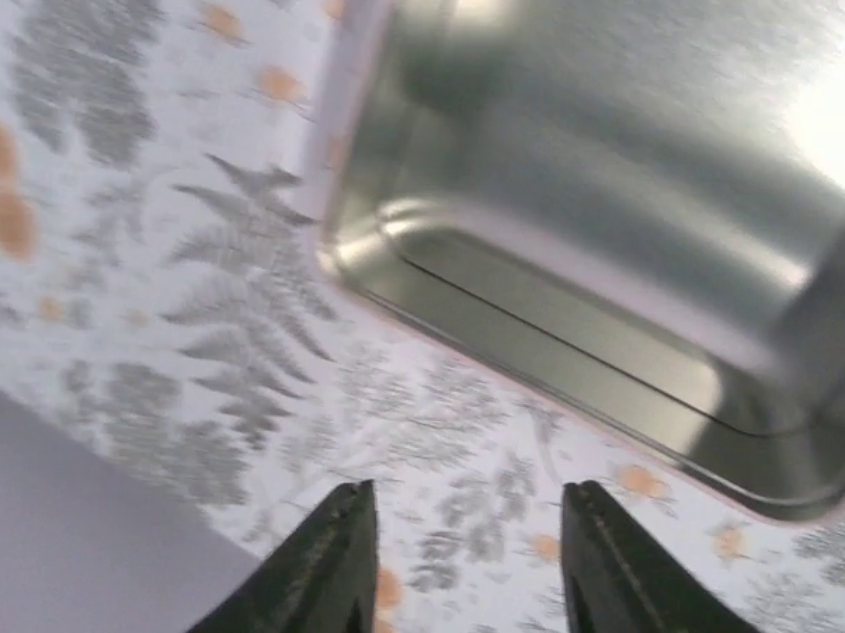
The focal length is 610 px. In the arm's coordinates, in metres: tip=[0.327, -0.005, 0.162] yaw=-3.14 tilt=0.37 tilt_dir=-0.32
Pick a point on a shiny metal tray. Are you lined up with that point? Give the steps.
Shiny metal tray: at (691, 198)
Spot straight below the gripper: (607, 264)
Offset right in the picture ~ 0.028 m
Offset up in the picture ~ 0.026 m
Picture right, in the arm's axes = (cos(yaw), sin(yaw)) = (cos(-3.14), sin(-3.14)) = (-1.000, -0.002)
Picture up, in the arm's axes = (-sin(yaw), cos(yaw)) = (0.002, -1.000)
Move = offset right * picture right + offset up * picture up = 0.028 * (-1.000, -0.002) + 0.026 * (0.002, -1.000) = (-0.028, -0.026) m
New position = tip + move = (0.327, -0.005) + (-0.028, -0.026) = (0.299, -0.031) m
Distance to move = sqrt((-0.028)**2 + (-0.026)**2) = 0.038 m
Lined up (within 0.02 m)? 0.038 >= 0.02, so no
